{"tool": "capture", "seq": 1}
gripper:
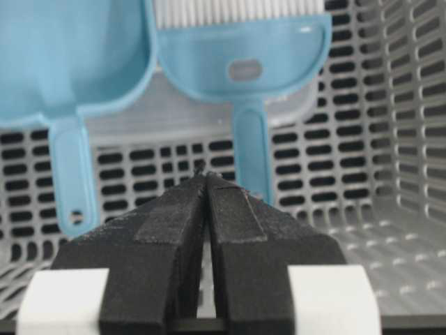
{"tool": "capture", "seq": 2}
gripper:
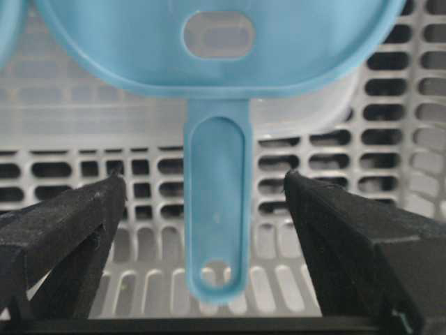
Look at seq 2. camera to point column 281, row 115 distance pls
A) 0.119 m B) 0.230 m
B
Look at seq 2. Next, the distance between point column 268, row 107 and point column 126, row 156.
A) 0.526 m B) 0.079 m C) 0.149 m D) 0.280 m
B
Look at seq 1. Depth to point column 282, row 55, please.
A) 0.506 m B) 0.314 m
B
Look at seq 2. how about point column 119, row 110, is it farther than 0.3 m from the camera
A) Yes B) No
B
